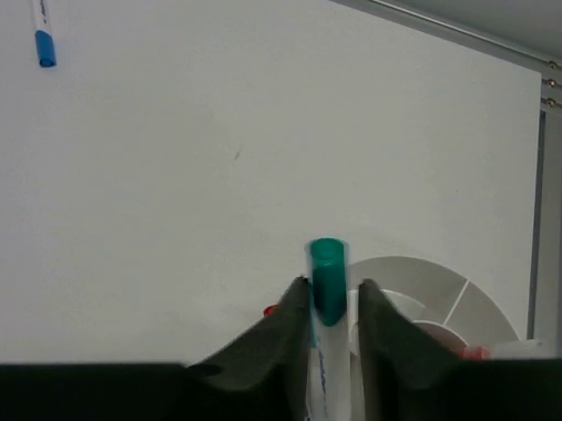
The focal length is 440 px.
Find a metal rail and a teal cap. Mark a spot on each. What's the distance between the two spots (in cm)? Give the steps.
Metal rail: at (557, 178), depth ≈ 43.4 cm
Teal cap: at (327, 280), depth ≈ 13.7 cm
Gap across the image ≈ 22.8 cm
Depth gap = 43.4 - 13.7 = 29.7 cm
Total distance = √(gap across the image² + depth gap²) = √(22.8² + 29.7²) = 37.4 cm
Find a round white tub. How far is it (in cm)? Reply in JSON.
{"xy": [429, 278], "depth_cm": 27.8}
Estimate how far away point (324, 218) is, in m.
0.358
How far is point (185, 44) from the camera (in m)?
0.400
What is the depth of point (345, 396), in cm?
18.5
